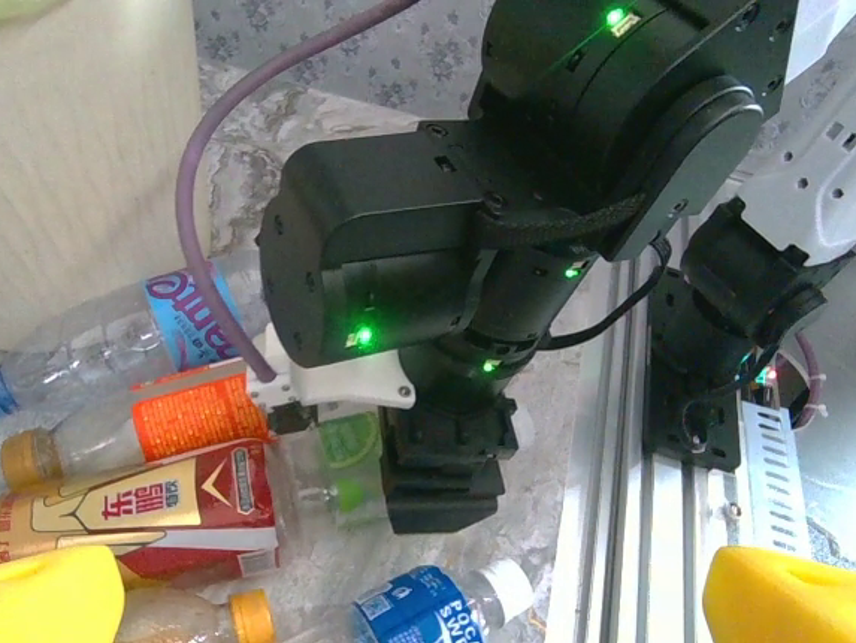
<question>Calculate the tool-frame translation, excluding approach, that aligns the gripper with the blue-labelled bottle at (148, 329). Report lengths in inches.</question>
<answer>6.4 left, 2.7 down</answer>
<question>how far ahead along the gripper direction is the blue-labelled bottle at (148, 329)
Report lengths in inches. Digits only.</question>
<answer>10.4</answer>
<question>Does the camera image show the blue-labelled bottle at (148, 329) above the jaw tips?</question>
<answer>yes</answer>
